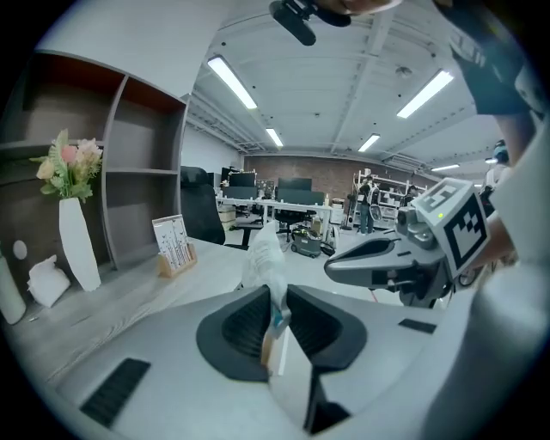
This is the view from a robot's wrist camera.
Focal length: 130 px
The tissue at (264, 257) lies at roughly 0.4 feet from the camera.
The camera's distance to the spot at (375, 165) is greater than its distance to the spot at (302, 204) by 5.3 feet.
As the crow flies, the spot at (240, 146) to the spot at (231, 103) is 7.5 feet.
